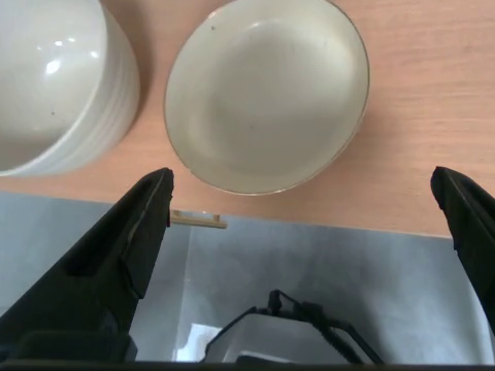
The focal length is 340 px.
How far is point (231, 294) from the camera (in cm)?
105.6
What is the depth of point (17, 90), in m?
0.29
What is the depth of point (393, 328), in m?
0.91
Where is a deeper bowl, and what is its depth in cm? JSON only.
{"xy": [38, 82], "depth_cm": 29.5}
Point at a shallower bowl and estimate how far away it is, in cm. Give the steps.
Position in the image: (268, 95)
Opposite edges: (165, 97), (367, 97)
Apparent size = 367 - 165 = 202 px
Real size ~ 14.9 cm
Depth = focal length * real size / apparent size = 340 * 14.9 / 202 = 25.1 cm
